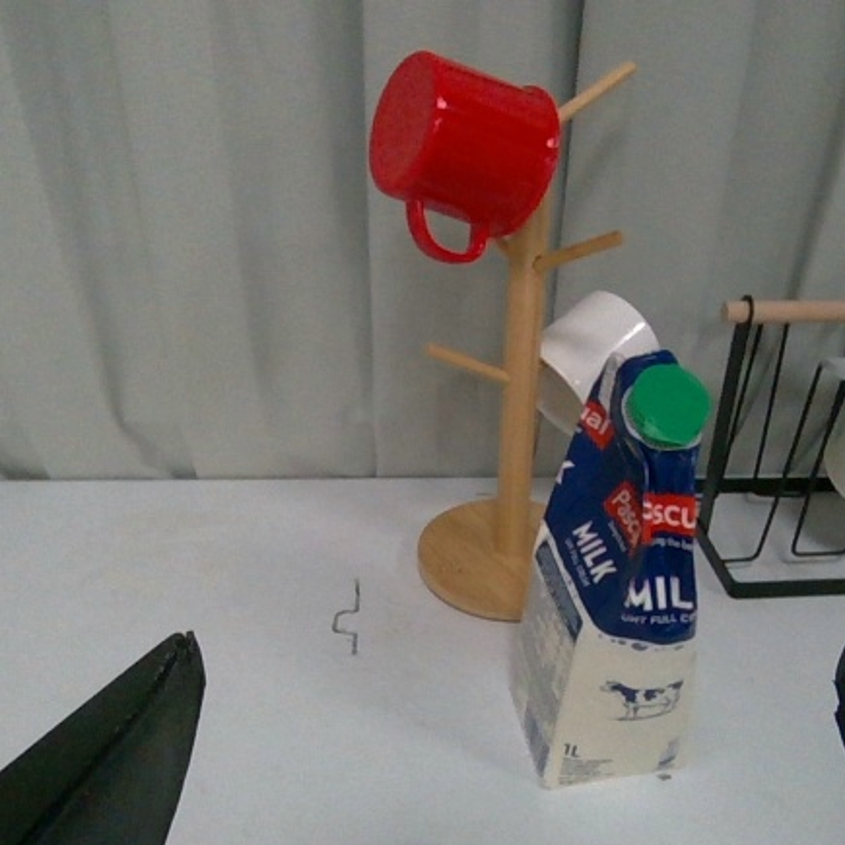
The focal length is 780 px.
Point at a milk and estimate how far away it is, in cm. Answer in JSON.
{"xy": [622, 583], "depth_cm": 30.6}
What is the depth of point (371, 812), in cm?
36.5
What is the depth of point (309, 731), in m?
0.406
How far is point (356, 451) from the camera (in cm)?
59.9
